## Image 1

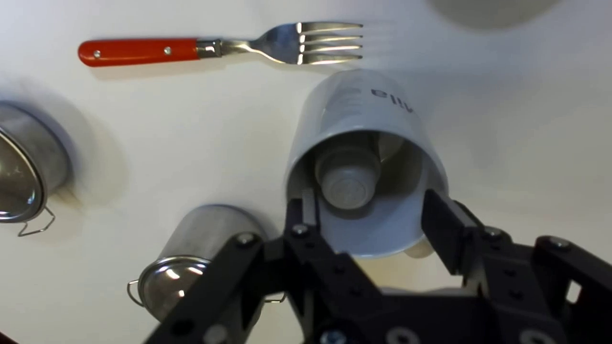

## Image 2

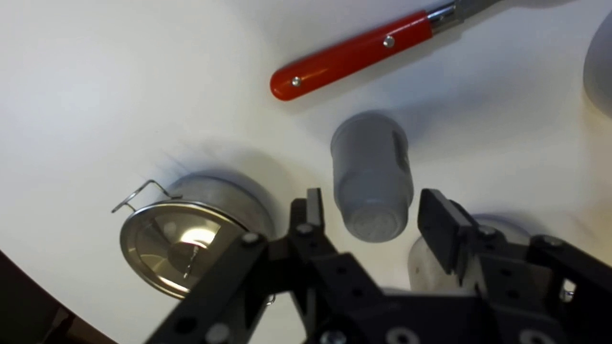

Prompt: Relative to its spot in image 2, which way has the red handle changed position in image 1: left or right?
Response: left

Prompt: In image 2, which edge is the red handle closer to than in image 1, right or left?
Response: right

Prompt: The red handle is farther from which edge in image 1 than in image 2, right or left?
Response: right

